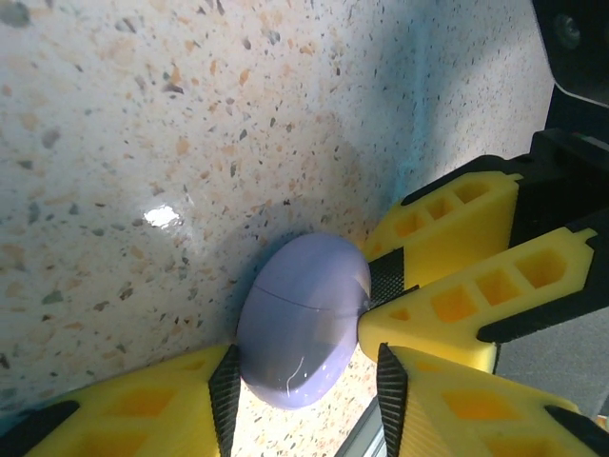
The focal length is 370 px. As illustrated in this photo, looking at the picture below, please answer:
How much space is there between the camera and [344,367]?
0.11 m

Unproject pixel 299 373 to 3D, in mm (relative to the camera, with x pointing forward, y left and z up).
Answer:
(93, 1, -36)

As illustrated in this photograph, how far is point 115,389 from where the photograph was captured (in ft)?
0.22

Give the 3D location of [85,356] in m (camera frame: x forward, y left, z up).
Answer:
(0.067, 0.040, -0.024)

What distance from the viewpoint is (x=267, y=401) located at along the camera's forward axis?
9.5 cm

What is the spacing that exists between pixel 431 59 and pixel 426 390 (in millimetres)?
136

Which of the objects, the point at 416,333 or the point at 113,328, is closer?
the point at 113,328

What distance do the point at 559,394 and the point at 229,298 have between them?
0.09m

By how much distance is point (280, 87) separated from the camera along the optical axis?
90 millimetres

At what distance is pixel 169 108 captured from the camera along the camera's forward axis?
0.07m

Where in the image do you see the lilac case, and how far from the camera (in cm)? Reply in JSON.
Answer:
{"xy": [303, 328], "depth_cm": 9.1}

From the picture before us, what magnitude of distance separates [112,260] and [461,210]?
101 mm

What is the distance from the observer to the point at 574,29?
0.09m

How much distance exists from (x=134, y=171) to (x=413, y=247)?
0.09m

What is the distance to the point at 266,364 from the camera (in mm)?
90

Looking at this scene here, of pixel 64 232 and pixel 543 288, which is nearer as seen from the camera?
pixel 64 232

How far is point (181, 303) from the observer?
8.2cm
